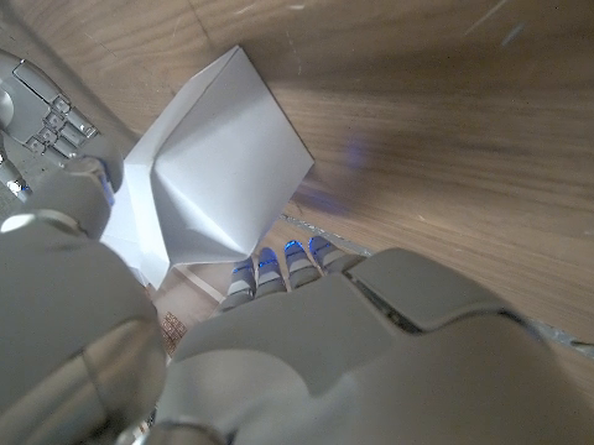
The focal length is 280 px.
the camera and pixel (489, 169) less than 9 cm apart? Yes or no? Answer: No
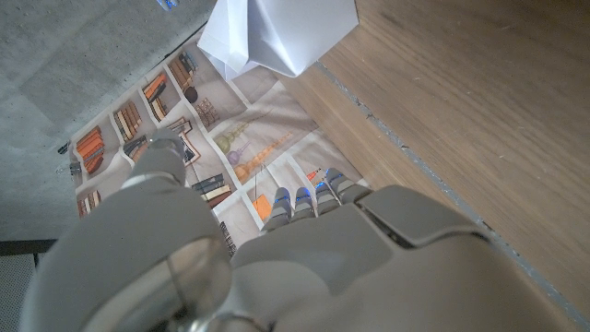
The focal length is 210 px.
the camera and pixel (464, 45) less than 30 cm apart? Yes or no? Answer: Yes
